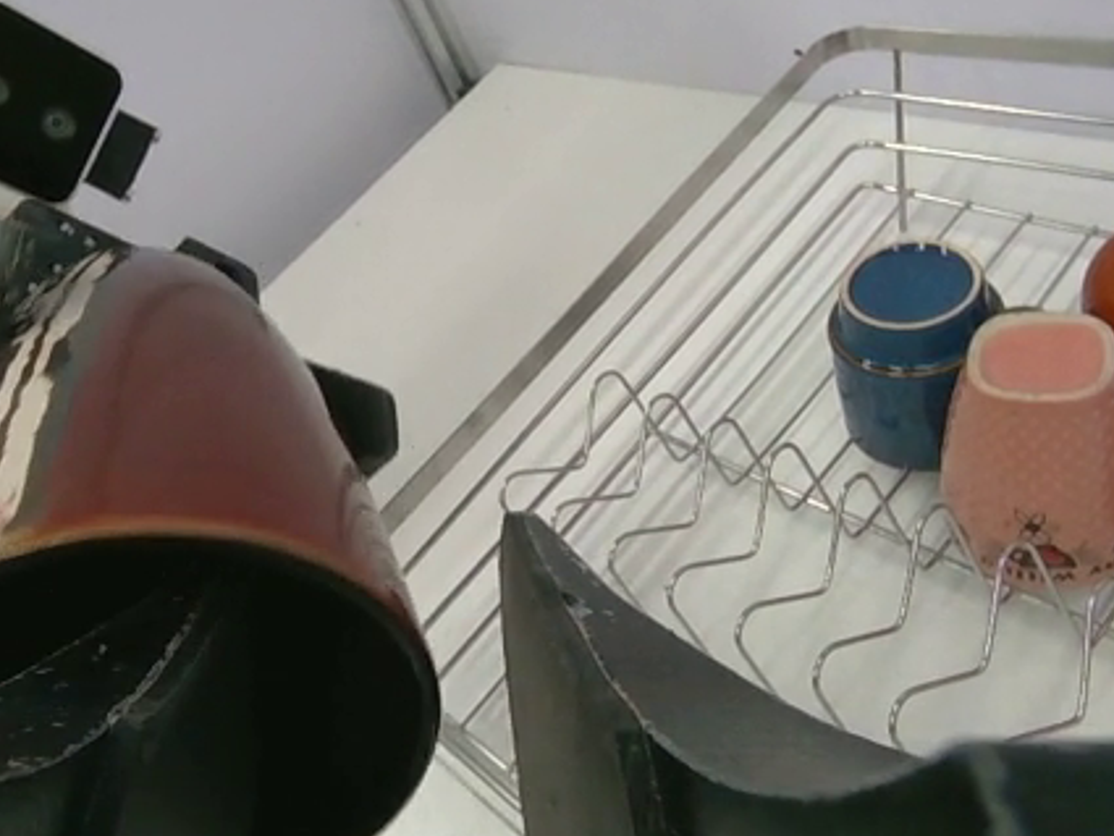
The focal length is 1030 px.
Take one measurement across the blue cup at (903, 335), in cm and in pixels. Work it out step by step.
Actual size ≈ 9.1 cm
Edge pixels: (859, 445), (941, 244)
Apparent size = √((941 − 859)² + (445 − 244)²) = 217 px
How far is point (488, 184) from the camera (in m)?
0.765
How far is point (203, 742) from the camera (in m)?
0.095
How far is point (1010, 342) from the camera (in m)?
0.348
